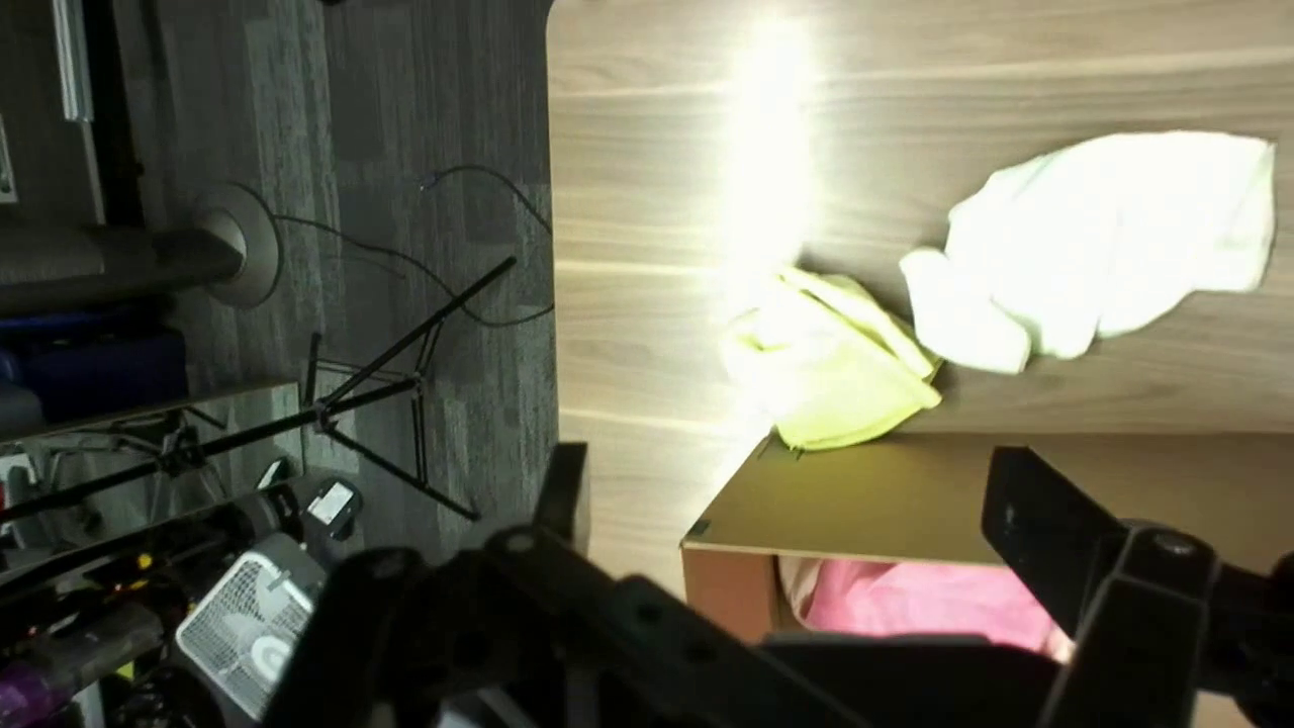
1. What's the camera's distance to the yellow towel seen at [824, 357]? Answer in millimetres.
673 millimetres.
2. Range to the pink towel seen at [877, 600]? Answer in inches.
26.5 inches.
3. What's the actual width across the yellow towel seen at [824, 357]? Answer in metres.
0.164 metres.
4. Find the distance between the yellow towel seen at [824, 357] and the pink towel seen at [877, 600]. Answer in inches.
8.9 inches.
